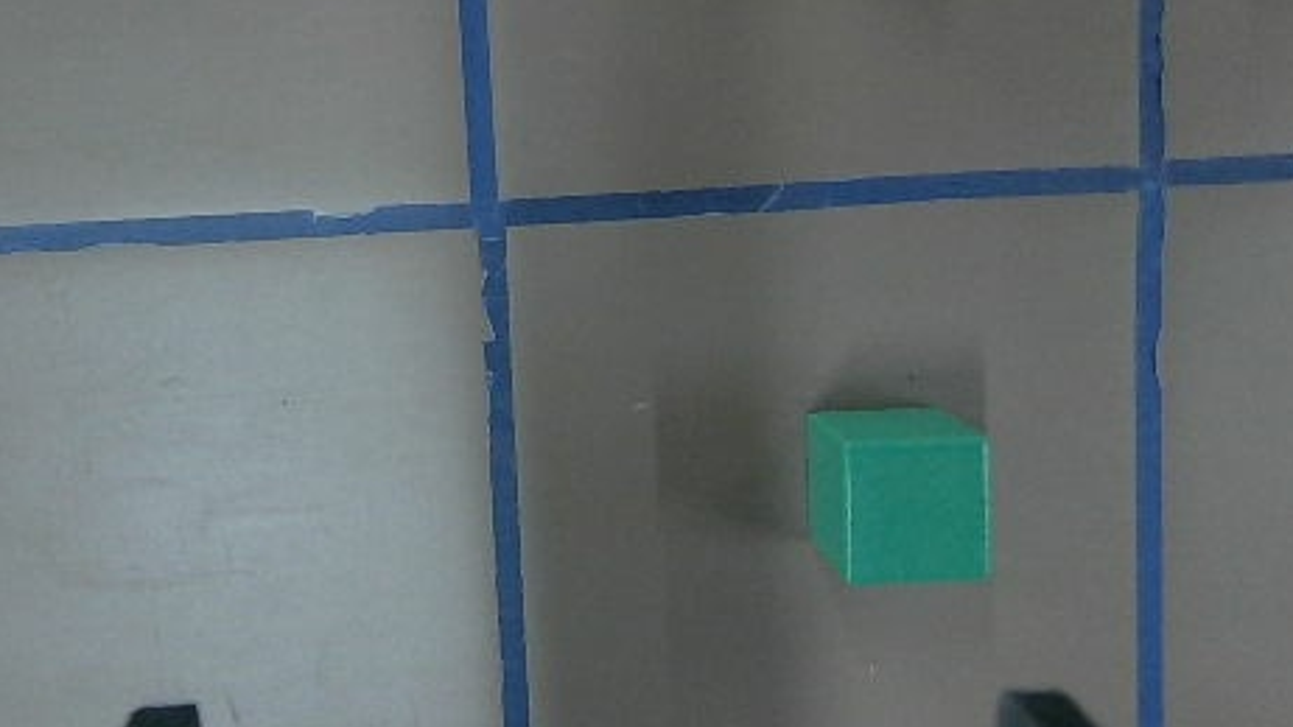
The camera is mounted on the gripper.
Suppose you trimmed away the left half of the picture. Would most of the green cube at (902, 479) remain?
Yes
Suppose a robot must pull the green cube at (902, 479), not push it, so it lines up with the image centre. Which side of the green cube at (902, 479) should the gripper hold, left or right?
Left
